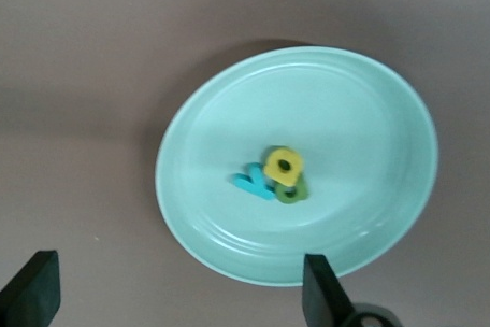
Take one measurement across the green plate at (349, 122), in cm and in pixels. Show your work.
True size ≈ 19.8 cm
Opposite edges: (156, 194), (437, 137)
Size in pixels = sqrt((437 - 156)^2 + (194 - 137)^2) = 287 px
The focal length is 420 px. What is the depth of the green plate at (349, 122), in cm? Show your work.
Depth = focal length * true size / size in pixels = 420 * 19.8 / 287 = 29.0 cm
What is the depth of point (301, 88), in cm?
28.8
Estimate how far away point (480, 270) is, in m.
0.368
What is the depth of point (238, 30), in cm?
27.6
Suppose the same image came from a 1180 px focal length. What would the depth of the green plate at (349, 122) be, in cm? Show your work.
Depth = focal length * true size / size in pixels = 1180 * 19.8 / 287 = 81.4 cm
